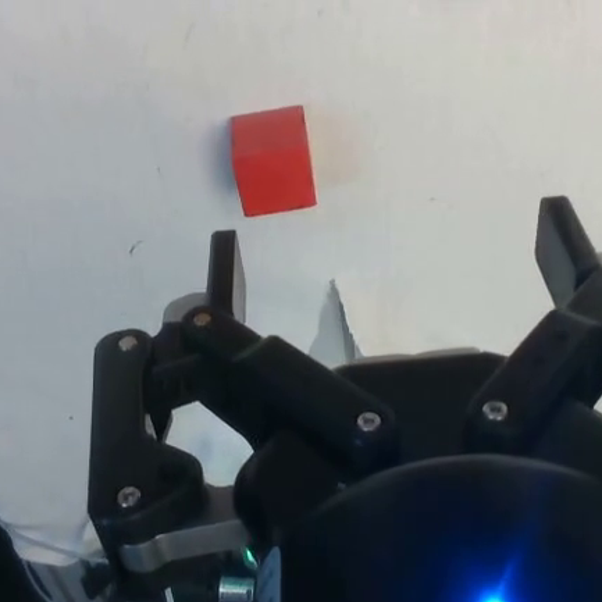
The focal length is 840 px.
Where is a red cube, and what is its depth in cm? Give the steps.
Position in the image: (271, 161)
Edge pixels: (263, 112), (280, 212)
Apparent size = sqrt((280 - 263)^2 + (212 - 112)^2) = 101 px
Real size: about 6.6 cm
Distance = focal length * real size / apparent size = 840 * 6.6 / 101 = 54.9 cm
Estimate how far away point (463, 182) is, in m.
0.614
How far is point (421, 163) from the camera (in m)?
0.600
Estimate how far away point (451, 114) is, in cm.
57.4
